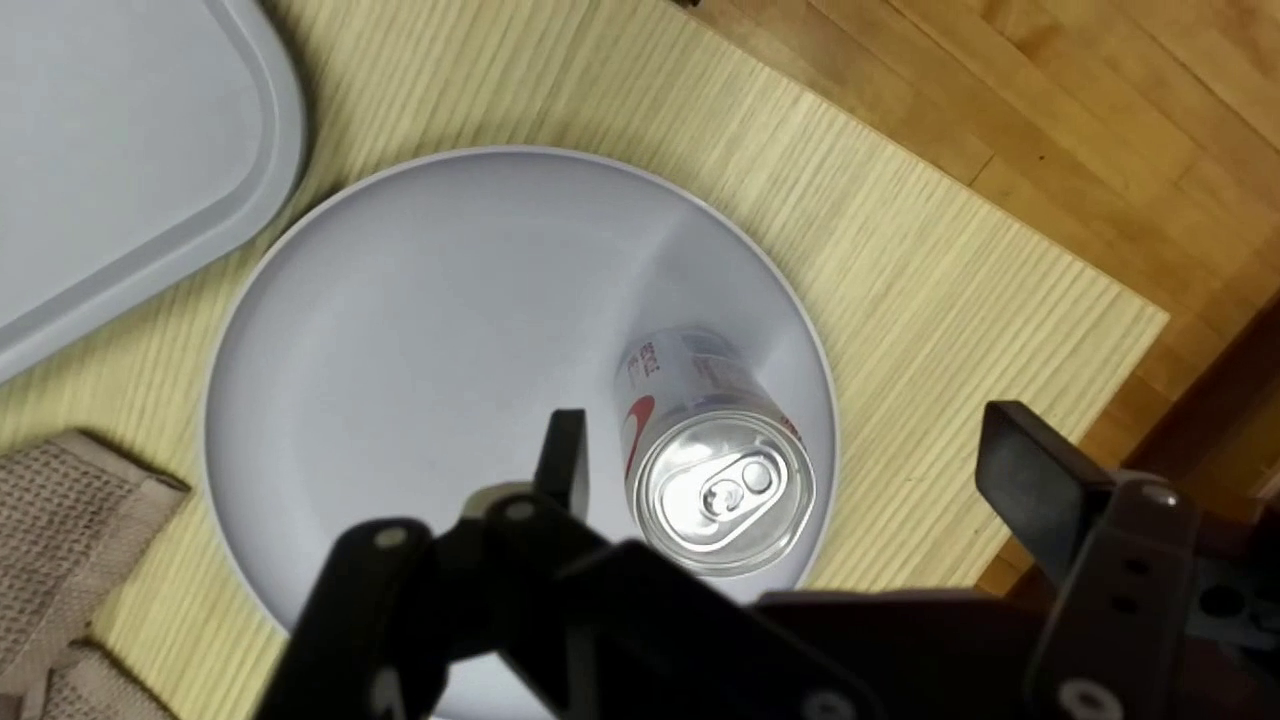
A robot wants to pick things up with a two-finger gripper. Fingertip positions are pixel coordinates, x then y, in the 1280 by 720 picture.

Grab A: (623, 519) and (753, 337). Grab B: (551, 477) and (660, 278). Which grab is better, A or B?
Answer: A

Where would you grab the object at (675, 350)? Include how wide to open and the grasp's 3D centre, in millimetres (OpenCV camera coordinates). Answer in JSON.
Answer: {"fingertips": [[596, 482], [823, 422]], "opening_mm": 78, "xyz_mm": [21, 34, 244]}

